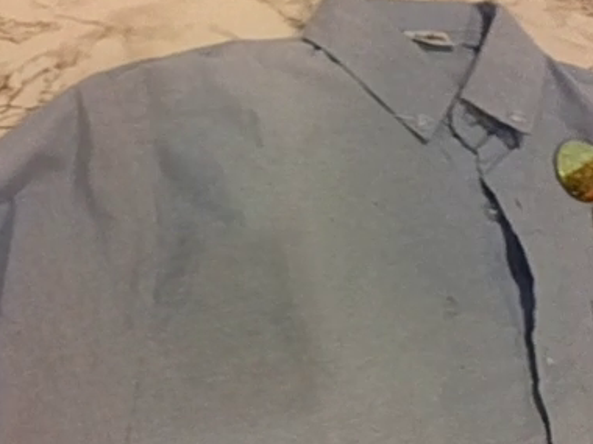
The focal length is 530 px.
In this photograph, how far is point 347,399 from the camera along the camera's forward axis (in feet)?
0.74

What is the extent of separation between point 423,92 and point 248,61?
10.4cm

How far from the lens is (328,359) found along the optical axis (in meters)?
0.23

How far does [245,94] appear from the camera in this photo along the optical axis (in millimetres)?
271

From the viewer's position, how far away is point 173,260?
231mm

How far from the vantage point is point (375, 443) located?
22.0cm

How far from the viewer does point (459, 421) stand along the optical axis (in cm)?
23.3

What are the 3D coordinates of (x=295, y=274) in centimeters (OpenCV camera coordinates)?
(0.0, 2.4, 24.2)

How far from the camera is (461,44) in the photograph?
34.2 cm

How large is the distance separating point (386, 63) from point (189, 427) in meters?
0.23

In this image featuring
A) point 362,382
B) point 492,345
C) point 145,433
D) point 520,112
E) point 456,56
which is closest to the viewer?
point 145,433

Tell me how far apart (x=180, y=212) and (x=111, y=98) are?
6.8 centimetres

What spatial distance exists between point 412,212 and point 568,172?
0.426ft

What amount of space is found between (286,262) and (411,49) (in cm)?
16.2

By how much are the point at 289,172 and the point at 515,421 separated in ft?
0.56

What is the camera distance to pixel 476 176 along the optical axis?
29.5 centimetres

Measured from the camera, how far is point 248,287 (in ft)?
0.77

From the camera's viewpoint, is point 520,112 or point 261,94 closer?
point 261,94

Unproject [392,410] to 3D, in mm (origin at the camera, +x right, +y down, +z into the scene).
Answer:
(43, 85, 228)

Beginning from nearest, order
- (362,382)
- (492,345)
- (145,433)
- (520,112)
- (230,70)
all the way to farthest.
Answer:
(145,433)
(362,382)
(492,345)
(230,70)
(520,112)

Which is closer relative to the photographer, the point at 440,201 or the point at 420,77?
the point at 440,201

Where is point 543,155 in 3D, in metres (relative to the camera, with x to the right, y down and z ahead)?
(0.160, -0.046, 0.320)

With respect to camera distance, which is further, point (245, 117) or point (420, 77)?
point (420, 77)
